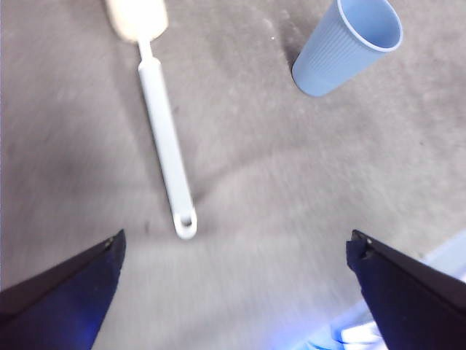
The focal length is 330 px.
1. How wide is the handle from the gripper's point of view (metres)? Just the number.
0.019
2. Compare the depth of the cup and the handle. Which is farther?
cup
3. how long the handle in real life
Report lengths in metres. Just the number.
0.179
